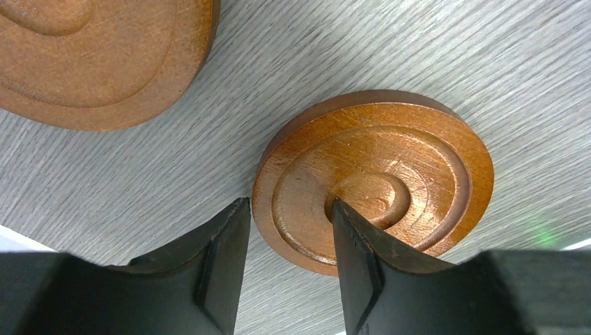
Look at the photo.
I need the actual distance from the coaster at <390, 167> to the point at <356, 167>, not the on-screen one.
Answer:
0.015 meters
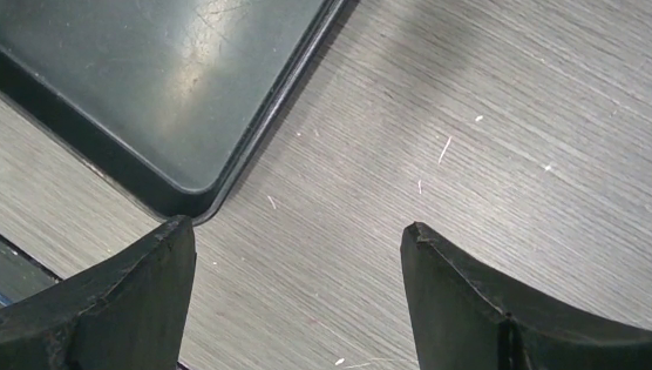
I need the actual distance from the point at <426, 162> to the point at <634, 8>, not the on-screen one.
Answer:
0.122 meters
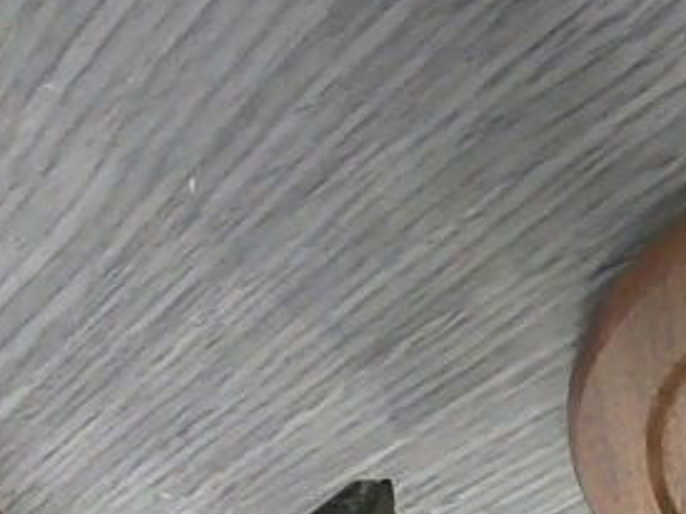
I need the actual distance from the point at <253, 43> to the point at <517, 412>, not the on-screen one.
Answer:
0.060 meters
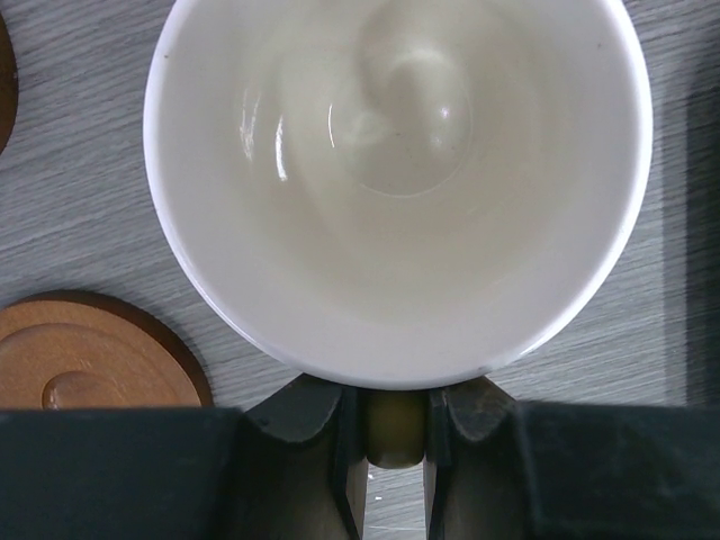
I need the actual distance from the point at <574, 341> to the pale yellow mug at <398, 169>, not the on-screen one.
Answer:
0.107 meters
